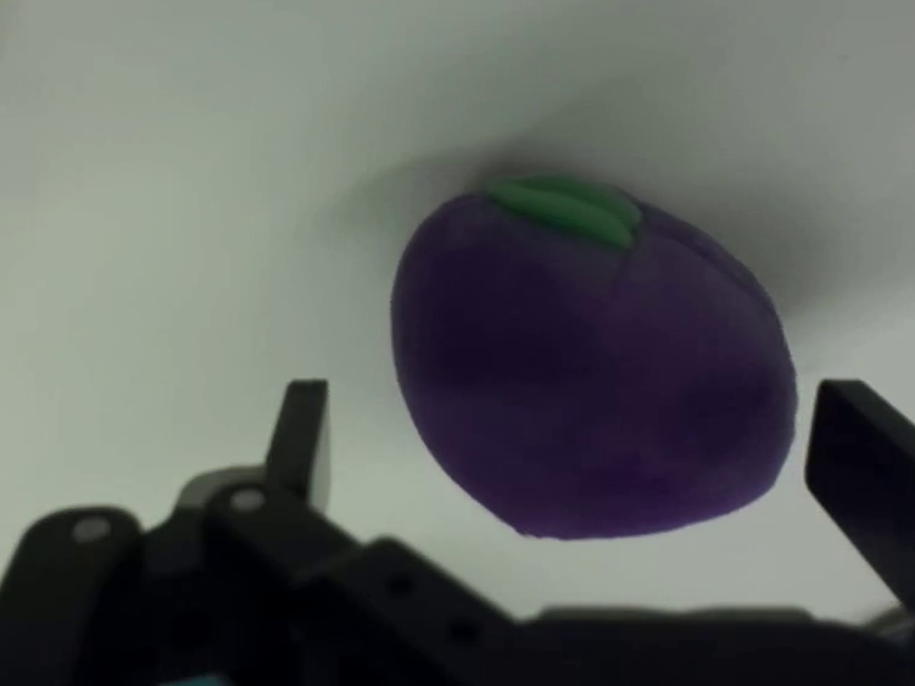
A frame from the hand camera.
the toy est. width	7.3 centimeters.
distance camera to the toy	15.8 centimeters.
